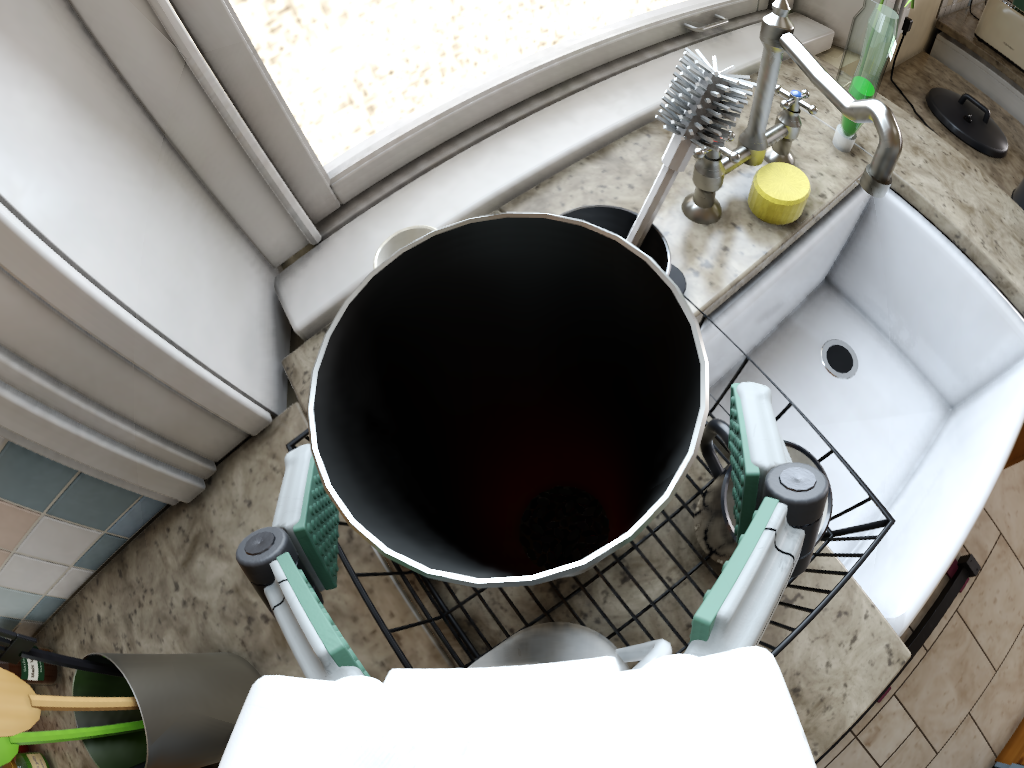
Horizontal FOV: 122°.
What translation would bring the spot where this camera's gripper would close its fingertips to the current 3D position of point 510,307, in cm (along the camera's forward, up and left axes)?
(1.5, 4.8, 0.4)

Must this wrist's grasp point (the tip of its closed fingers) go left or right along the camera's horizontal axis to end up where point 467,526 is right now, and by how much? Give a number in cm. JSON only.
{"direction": "left", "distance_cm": 2.6}

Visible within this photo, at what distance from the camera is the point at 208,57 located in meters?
0.350

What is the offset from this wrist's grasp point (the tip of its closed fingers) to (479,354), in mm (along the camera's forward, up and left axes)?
(36, 32, 17)

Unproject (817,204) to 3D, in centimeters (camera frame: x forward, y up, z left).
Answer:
(53.6, 24.6, -41.9)

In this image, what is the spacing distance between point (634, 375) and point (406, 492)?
91 mm

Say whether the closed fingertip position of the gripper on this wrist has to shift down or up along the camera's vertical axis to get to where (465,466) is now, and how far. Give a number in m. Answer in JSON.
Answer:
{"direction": "down", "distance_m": 0.022}

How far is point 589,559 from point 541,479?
0.932 ft

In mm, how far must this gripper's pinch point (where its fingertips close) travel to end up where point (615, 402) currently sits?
65

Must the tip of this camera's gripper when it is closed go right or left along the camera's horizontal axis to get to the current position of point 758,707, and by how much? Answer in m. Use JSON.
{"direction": "right", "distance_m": 0.025}

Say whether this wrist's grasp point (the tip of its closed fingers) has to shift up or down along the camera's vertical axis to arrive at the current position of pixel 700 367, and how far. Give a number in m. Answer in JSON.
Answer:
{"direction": "up", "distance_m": 0.024}

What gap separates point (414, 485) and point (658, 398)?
3.68 inches

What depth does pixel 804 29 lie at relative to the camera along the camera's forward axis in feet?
2.336

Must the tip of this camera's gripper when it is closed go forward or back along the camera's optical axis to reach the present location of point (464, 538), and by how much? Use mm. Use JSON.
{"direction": "forward", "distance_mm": 47}

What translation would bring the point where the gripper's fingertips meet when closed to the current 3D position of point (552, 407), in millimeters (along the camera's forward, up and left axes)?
(94, 8, -17)

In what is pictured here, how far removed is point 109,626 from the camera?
0.439 metres

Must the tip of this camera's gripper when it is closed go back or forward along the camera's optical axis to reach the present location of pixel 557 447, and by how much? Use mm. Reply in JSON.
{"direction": "forward", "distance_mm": 152}

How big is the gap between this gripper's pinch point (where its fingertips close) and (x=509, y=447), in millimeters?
129

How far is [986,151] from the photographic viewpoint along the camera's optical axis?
700 millimetres

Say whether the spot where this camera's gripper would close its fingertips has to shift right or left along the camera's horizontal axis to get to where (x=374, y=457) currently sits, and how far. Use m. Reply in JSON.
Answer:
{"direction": "left", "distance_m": 0.047}
